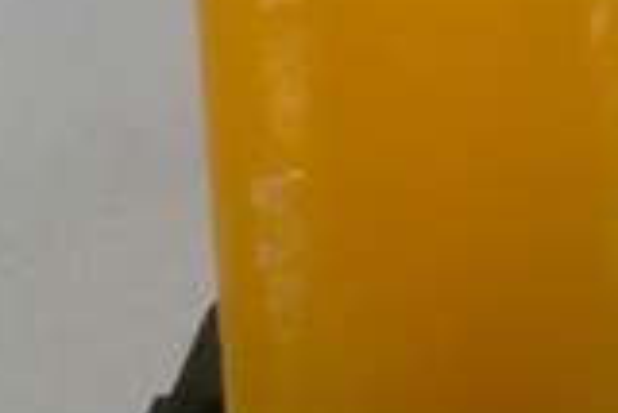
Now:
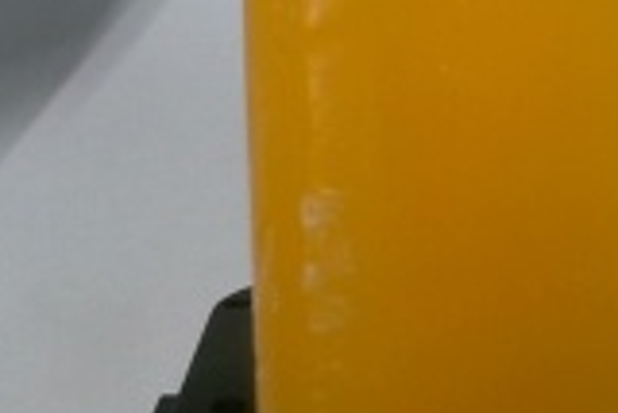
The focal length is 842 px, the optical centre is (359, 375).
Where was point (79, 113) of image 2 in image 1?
out of view
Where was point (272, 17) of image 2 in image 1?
moved
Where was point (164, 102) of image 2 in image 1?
out of view
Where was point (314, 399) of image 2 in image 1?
moved
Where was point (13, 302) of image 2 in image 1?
out of view
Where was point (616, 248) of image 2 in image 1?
moved
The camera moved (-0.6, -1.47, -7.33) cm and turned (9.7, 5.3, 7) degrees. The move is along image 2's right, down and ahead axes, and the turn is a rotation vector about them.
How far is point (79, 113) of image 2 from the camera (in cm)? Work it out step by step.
Same point in image 1: out of view, so can't triangulate
Depth: about 20.6 cm
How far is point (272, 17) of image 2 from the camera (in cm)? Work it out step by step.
Same point in image 1: it moved, so can't triangulate
Depth: about 6.8 cm
